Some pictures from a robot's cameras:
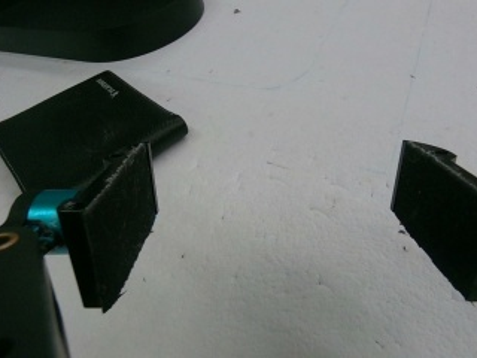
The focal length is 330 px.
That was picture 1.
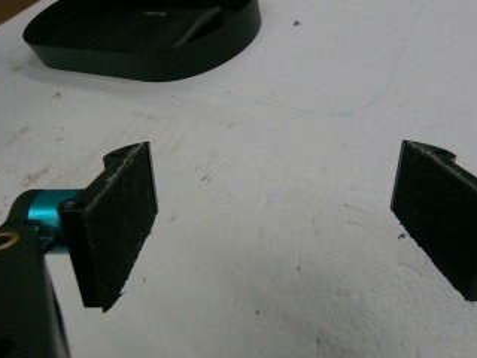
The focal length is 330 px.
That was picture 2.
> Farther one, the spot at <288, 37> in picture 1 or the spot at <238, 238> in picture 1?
the spot at <288, 37> in picture 1
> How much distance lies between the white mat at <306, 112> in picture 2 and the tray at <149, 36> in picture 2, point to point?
about 193 millimetres
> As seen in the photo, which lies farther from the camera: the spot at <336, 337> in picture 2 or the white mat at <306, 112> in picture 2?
the white mat at <306, 112> in picture 2
